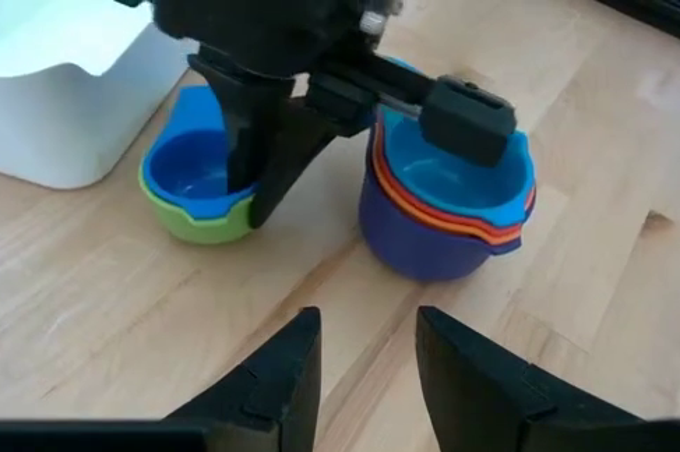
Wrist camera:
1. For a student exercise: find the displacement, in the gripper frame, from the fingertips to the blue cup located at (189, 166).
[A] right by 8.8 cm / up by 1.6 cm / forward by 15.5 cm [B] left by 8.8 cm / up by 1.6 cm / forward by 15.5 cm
[B] left by 8.8 cm / up by 1.6 cm / forward by 15.5 cm
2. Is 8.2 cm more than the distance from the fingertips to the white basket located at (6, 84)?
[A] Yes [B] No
[B] No
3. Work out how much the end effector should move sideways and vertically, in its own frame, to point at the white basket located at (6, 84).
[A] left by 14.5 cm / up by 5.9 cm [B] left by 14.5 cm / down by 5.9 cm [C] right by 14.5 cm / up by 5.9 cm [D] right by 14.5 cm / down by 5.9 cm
[A] left by 14.5 cm / up by 5.9 cm
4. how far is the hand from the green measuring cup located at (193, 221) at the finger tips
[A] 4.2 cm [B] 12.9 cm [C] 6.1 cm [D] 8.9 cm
[B] 12.9 cm
